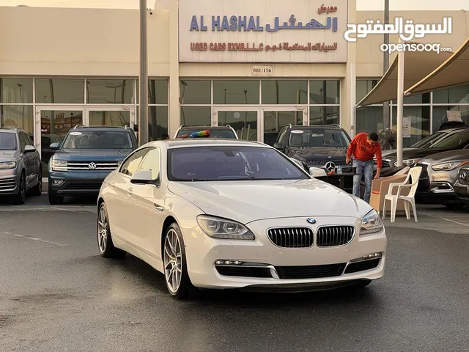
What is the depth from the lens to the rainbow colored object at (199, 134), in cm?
1258.6
